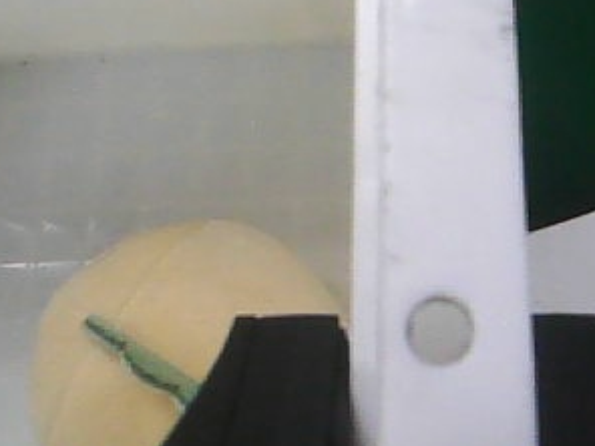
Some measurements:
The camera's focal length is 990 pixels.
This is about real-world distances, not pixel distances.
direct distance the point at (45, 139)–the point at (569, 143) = 206 millimeters.
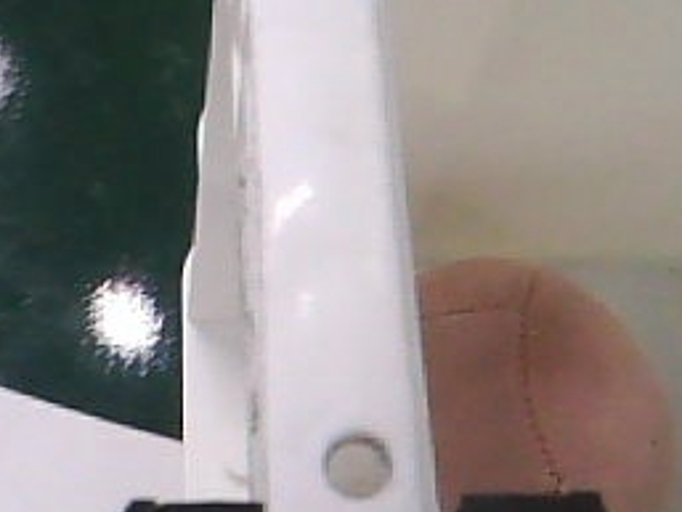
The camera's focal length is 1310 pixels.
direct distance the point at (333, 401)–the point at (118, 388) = 308 millimeters.
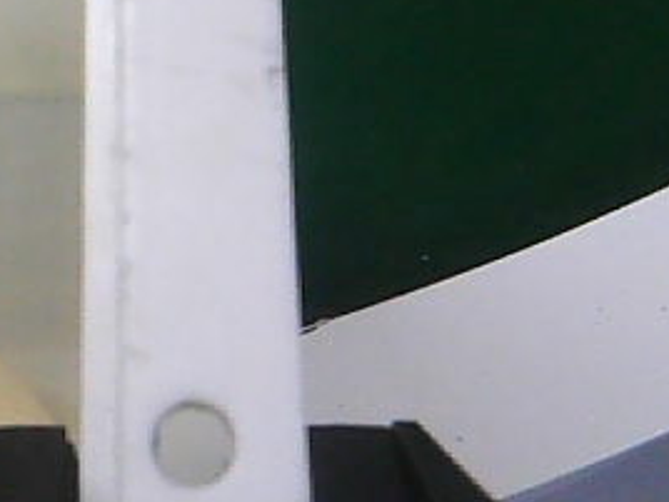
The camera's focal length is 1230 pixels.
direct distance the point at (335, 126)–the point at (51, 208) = 123 millimeters.
